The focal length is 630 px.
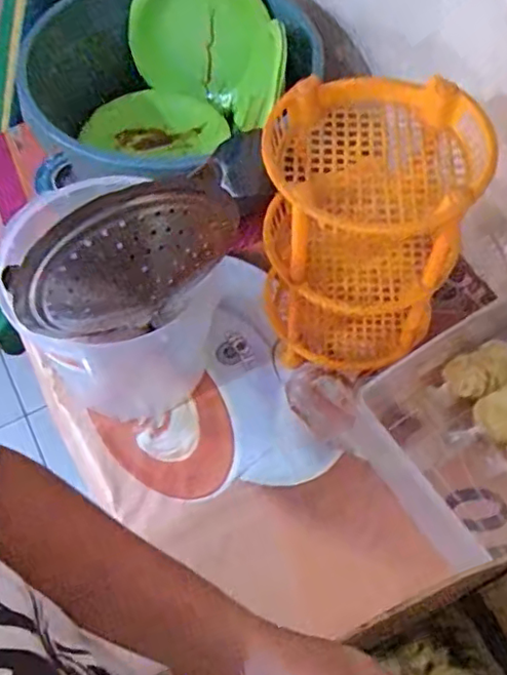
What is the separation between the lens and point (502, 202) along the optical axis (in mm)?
864

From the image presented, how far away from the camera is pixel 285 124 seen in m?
0.669

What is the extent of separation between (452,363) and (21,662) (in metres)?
0.679

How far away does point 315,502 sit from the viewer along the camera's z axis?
774mm

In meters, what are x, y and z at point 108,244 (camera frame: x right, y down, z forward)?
(-0.120, -0.076, 0.512)

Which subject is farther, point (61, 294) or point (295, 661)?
point (61, 294)

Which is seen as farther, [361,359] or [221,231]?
[361,359]

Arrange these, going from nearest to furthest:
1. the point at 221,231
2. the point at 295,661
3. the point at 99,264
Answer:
the point at 295,661, the point at 99,264, the point at 221,231

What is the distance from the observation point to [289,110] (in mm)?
669

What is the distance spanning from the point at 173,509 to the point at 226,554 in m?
0.089

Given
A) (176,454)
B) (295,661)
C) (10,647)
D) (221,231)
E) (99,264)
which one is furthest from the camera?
(176,454)

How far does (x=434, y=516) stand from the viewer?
0.743 meters

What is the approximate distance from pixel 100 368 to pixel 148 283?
0.324 meters

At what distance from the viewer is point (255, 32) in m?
0.992

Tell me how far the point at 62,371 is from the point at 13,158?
441 mm

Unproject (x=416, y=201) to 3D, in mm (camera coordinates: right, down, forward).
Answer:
(162, -136, 637)

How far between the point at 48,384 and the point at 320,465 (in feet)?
1.261

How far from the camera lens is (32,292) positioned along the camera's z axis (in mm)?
546

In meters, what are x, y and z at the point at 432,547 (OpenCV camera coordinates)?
(0.206, 0.243, 0.725)

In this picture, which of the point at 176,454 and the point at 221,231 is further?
the point at 176,454

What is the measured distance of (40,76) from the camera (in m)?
1.116

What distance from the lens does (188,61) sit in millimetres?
1023

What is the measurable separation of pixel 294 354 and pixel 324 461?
0.156m
